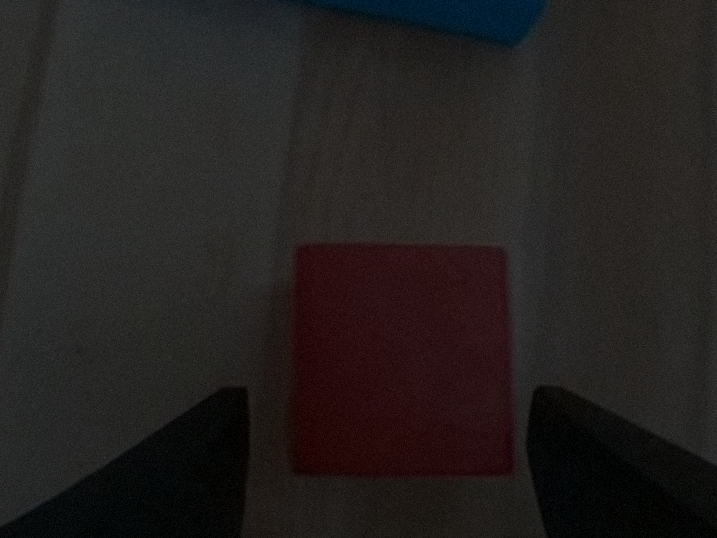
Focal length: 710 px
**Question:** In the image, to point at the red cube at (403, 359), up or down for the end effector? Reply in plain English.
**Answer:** In the picture, up.

